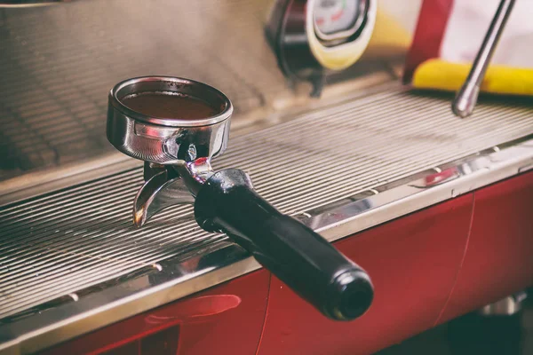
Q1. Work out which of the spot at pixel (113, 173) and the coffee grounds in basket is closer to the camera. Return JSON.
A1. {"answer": "coffee grounds in basket"}

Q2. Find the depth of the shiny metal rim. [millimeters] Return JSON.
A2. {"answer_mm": 592}

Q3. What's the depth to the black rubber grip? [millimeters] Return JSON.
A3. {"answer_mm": 554}

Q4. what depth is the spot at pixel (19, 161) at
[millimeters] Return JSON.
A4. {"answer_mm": 707}

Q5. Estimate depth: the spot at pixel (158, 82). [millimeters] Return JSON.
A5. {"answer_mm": 646}

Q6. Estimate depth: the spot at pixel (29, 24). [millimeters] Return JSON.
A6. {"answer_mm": 685}

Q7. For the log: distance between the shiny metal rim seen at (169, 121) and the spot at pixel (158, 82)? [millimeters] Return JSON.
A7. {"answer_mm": 61}

